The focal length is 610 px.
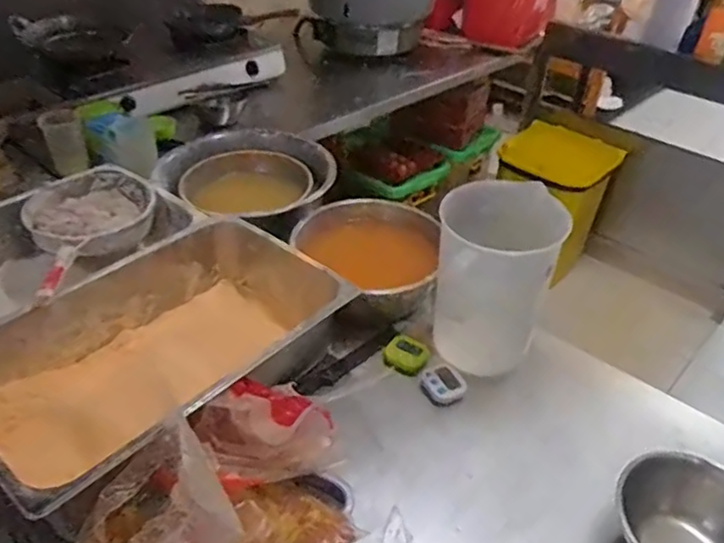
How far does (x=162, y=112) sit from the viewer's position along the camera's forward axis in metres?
1.603

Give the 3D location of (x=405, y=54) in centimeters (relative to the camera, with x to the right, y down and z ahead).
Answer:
(14.8, -74.8, 208.4)

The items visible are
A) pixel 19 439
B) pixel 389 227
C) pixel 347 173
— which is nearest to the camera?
pixel 19 439

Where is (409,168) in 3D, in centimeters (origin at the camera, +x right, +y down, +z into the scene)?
(17.2, -37.4, 220.7)

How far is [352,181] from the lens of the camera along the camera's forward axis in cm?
220.7

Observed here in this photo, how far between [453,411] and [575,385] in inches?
8.23

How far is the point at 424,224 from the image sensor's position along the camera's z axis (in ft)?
3.908

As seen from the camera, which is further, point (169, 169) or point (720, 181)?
point (720, 181)

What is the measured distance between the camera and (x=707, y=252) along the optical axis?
7.614 ft

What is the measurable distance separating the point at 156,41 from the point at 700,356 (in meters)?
2.081

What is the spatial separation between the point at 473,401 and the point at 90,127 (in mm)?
997

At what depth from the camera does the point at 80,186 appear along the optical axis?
1.132m

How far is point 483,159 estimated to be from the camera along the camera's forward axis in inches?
99.11

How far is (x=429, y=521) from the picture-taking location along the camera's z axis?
794 mm

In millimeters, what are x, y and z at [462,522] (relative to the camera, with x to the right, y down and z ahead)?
(131, 327, 796)

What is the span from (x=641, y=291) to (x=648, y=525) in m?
1.813

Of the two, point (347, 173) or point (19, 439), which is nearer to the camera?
point (19, 439)

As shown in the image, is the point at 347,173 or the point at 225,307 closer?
the point at 225,307

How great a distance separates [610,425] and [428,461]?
0.288 metres

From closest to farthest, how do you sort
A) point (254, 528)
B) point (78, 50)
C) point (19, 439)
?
1. point (254, 528)
2. point (19, 439)
3. point (78, 50)

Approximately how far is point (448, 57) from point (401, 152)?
0.373m

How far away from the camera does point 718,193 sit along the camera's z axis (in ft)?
7.476

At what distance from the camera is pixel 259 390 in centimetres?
79.7
